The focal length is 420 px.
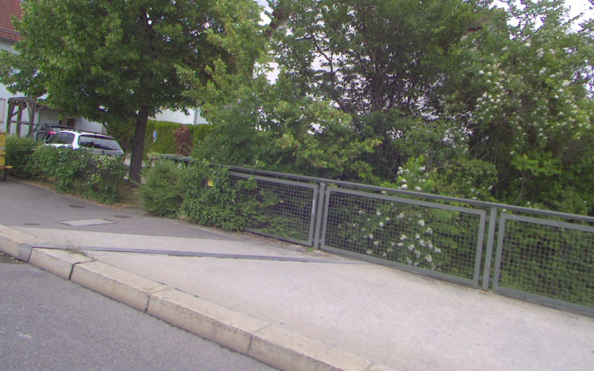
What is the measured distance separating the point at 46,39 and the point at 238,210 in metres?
5.86

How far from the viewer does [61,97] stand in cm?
907

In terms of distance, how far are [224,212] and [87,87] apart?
4.29 meters

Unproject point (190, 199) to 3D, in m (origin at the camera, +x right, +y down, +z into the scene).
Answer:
(-1.95, 0.24, 7.80)

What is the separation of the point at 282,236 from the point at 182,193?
2380mm

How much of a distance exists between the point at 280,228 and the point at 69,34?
23.1 ft

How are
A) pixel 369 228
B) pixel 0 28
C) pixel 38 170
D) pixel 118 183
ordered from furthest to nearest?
pixel 0 28 > pixel 38 170 > pixel 118 183 > pixel 369 228

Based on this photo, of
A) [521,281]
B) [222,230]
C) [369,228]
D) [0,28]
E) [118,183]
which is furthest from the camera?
[0,28]

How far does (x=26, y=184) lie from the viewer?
10.8 m

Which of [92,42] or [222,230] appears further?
[92,42]

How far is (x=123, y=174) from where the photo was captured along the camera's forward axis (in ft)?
30.7

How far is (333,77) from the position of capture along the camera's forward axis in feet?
28.4

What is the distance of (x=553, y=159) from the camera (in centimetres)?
824

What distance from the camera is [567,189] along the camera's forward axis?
838 cm

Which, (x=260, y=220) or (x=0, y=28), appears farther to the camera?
(x=0, y=28)

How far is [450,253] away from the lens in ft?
26.9

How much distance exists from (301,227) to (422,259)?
211 cm

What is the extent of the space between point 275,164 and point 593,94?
6.79 m

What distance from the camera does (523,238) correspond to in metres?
8.23

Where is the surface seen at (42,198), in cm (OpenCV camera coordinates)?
(-561, 26, 951)

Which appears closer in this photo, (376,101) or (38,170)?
(376,101)

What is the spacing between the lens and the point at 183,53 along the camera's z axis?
975 cm

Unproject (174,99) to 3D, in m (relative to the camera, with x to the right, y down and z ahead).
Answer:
(-2.97, -2.02, 10.30)
